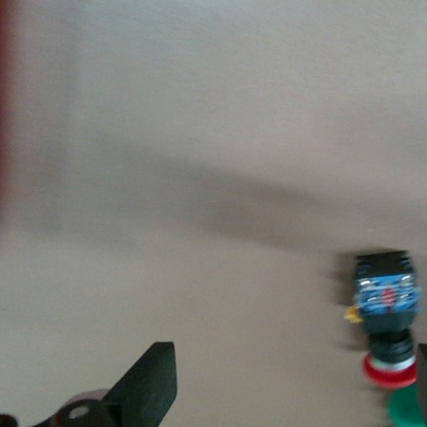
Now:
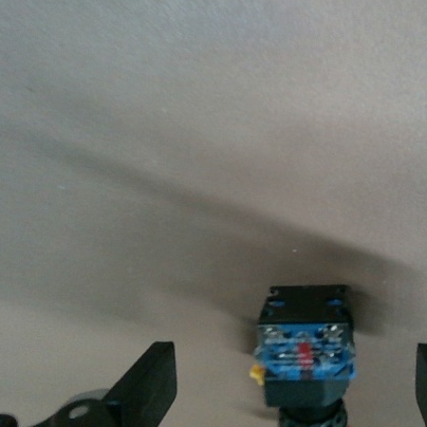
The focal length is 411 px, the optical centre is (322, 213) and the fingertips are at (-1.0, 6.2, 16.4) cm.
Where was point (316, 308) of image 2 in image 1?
[392, 266]
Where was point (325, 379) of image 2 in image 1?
[400, 312]
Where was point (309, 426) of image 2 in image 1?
[391, 344]
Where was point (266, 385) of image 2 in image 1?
[362, 319]
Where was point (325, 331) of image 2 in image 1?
[400, 279]
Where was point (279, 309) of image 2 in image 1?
[367, 269]
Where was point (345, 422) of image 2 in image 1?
[412, 342]
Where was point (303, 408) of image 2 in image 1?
[388, 333]
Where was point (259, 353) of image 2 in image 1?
[356, 298]
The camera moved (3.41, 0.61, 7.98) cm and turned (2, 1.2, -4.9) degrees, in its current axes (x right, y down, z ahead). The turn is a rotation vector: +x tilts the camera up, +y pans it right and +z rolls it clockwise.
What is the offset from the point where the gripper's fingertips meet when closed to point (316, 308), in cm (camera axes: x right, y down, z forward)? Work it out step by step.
Same point in image 1: (392, 266)
Lens distortion: small
Corrected for the turn = (392, 266) rotated by (-2, -1.2, 4.9) degrees = (378, 286)
Parallax in x = 378 − 316 = 62 px
Pixels from centre = 378 − 322 = 56 px
Depth = (focal length × move right − pixels from centre × move ahead) / parallax = (411 × 3.41 − 56 × 7.98) / 62 = (1401.51 − 446.88) / 62 = 954.63 / 62 = 15.4 cm
Right of the camera = (x − centre x) × depth / focal length = (316 − 322) × 15.4 / 411 = -0.2 cm
Down from the camera = (y − centre y) × depth / focal length = (308 − 213) × 15.4 / 411 = 3.6 cm
From the fingertips = (right, down, depth) − fingertips = (-0.2, 3.6, 15.4) − (-1.0, 6.2, 16.4) = (0.8, -2.6, -1.0) cm
Between the fingers? no
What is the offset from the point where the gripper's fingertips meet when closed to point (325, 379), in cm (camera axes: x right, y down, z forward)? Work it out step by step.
Same point in image 1: (400, 312)
Lens distortion: small
Corrected for the turn = (400, 312) rotated by (-2, -1.2, 4.9) degrees = (382, 333)
Parallax in x = 382 − 325 = 57 px
Pixels from centre = 382 − 322 = 60 px
Depth = (focal length × move right − pixels from centre × move ahead) / parallax = (411 × 3.41 − 60 × 7.98) / 57 = (1401.51 − 478.8) / 57 = 922.71 / 57 = 16.2 cm
Right of the camera = (x − centre x) × depth / focal length = (325 − 322) × 16.2 / 411 = 0.1 cm
Down from the camera = (y − centre y) × depth / focal length = (379 − 213) × 16.2 / 411 = 6.5 cm
From the fingertips = (right, down, depth) − fingertips = (0.1, 6.5, 16.2) − (-1.0, 6.2, 16.4) = (1.1, 0.3, -0.2) cm
Between the fingers? yes
